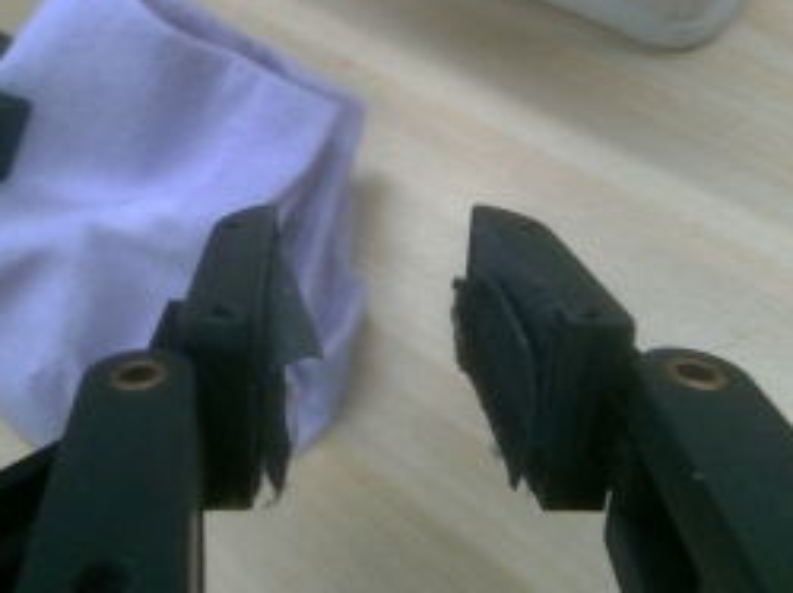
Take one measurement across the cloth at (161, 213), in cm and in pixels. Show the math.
Physical span ~ 9.5 cm
Endpoints: (26, 435), (265, 46)
Apparent span = sqrt((265 - 26)**2 + (435 - 46)**2) = 457 px
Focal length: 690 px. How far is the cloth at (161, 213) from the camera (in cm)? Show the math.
Distance = focal length * physical span / apparent span = 690 * 9.5 / 457 = 14.3 cm
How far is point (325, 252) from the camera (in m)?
0.127
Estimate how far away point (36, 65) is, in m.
0.127
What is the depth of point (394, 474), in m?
0.144
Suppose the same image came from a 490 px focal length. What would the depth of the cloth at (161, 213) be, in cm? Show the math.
Distance = focal length * physical span / apparent span = 490 * 9.5 / 457 = 10.2 cm
